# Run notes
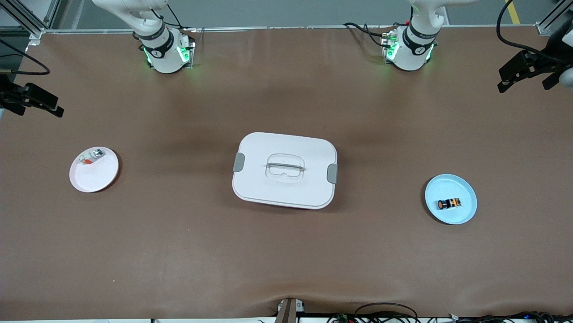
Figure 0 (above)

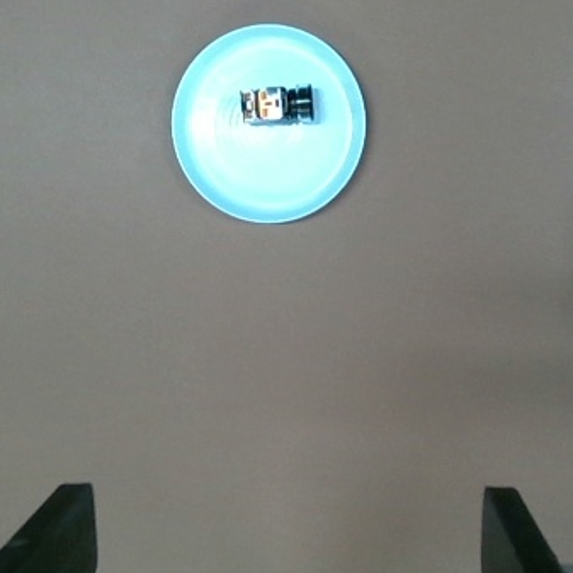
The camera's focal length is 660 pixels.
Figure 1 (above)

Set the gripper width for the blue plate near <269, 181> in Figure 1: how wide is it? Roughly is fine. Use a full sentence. The true width of the blue plate near <269, 181> in Figure 1 is 7 inches.
